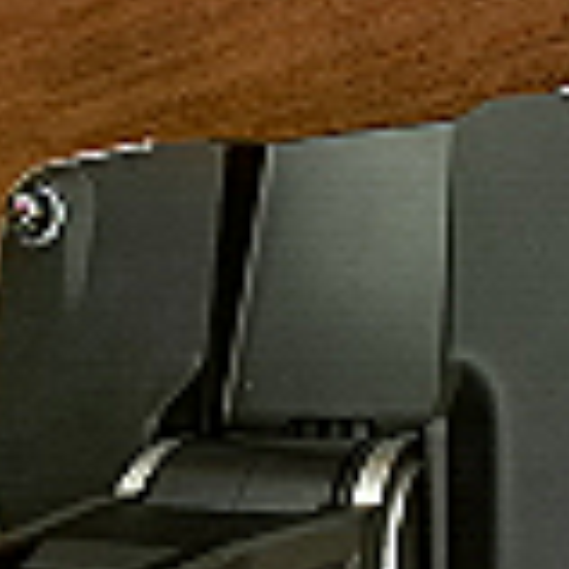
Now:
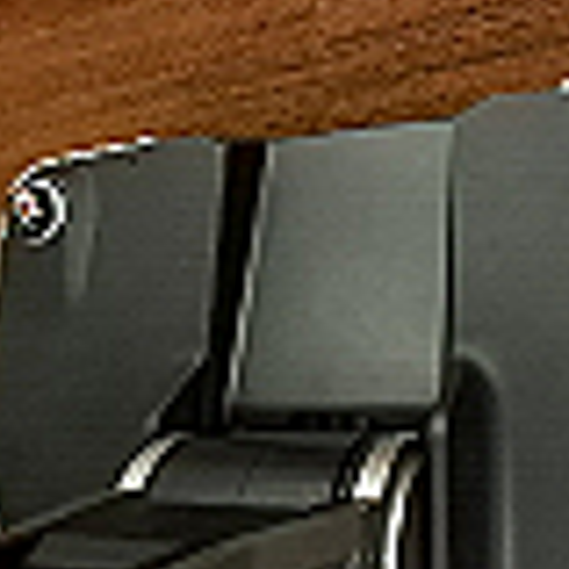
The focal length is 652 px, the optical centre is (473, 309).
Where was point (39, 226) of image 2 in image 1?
on the gripper
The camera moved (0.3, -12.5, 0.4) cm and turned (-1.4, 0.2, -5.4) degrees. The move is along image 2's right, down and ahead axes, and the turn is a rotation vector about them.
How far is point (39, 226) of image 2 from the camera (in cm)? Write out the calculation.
In image 1: it moves with the camera, so can't triangulate
Depth ≈ 54.8 cm
